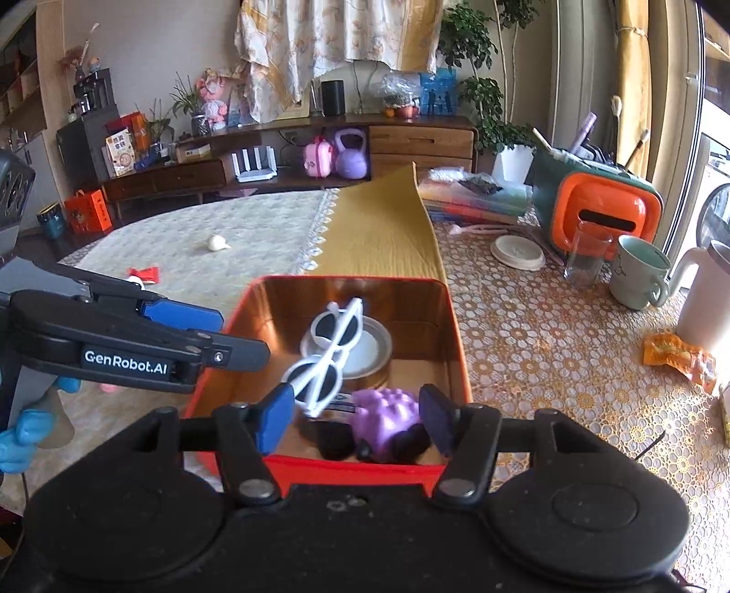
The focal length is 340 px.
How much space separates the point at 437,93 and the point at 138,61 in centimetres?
212.3

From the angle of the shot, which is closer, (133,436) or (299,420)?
(133,436)

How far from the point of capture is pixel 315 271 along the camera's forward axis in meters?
0.437

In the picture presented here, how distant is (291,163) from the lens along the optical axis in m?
1.921

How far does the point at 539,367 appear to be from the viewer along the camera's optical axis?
0.299 m

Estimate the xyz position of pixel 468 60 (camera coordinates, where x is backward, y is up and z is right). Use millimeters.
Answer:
(-1308, 1268, 552)

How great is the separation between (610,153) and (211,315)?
5.285ft

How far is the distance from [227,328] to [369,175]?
5.176 feet

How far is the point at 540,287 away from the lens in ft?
1.300

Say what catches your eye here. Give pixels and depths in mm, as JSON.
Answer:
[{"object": "mug", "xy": [639, 278], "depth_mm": 318}, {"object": "table", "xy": [525, 329], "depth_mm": 341}]

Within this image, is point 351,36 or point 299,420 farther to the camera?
point 351,36

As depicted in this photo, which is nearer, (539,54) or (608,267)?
(608,267)

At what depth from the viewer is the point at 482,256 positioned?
0.456 meters

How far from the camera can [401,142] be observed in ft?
4.884

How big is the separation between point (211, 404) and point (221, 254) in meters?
0.324

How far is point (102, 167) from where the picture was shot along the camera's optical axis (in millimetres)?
1843

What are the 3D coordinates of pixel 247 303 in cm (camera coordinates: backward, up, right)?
(-29.5, 0.7, -10.1)

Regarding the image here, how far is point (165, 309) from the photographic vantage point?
19.2cm
